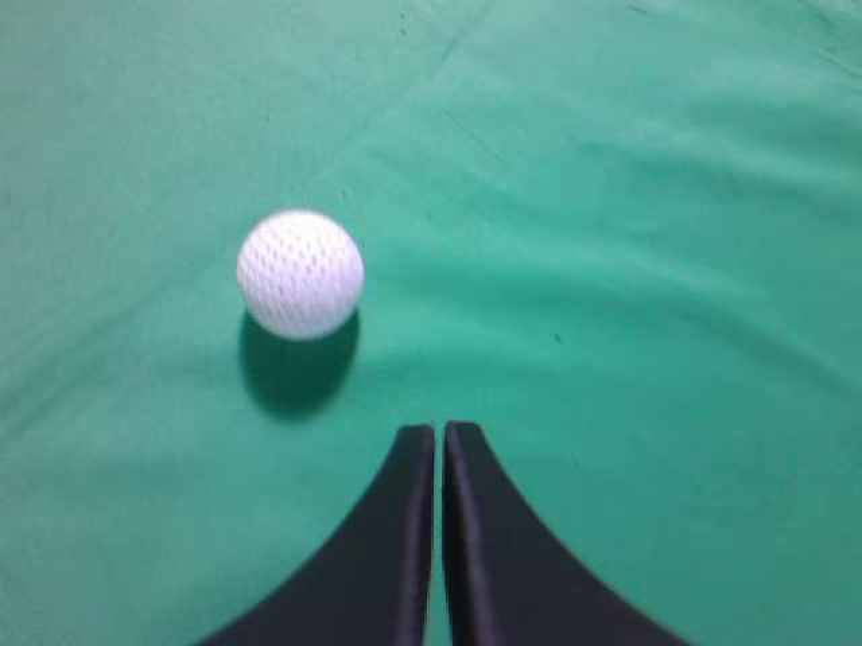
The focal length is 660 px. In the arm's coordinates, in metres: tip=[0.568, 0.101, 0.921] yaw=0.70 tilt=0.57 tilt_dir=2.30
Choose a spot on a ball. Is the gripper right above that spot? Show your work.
Ball: at (301, 268)
Going straight down, the gripper lands at: (444, 455)
Error right in the picture ≈ -0.042 m
Error up in the picture ≈ 0.054 m
Picture right, in the arm's axes = (cos(yaw), sin(yaw)) = (cos(0.70), sin(0.70)) = (0.765, 0.644)
Picture up, in the arm's axes = (-sin(yaw), cos(yaw)) = (-0.644, 0.765)
Move = error right · picture right + error up · picture up = -0.042 · (0.765, 0.644) + 0.054 · (-0.644, 0.765) = (-0.067, 0.014) m
New position = tip + move = (0.568, 0.101) + (-0.067, 0.014) = (0.501, 0.115) m
Distance to move = √((-0.067)² + 0.014²) = 0.068 m
Lined up (within 0.02 m)? 0.068 ≥ 0.02, so no
